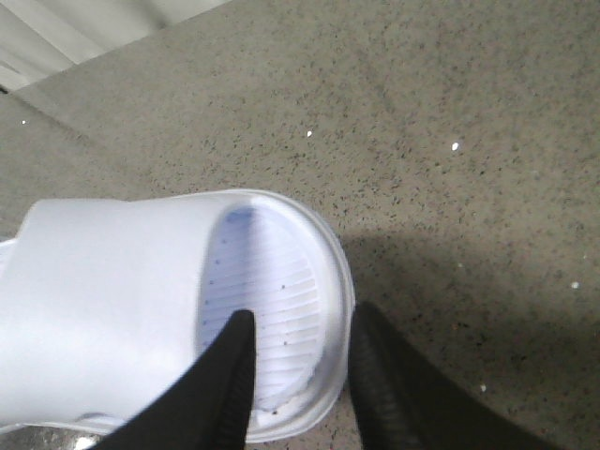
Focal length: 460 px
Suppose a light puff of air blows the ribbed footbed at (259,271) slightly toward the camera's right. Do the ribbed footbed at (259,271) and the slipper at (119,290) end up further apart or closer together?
further apart
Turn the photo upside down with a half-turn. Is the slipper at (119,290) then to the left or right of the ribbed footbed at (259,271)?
right
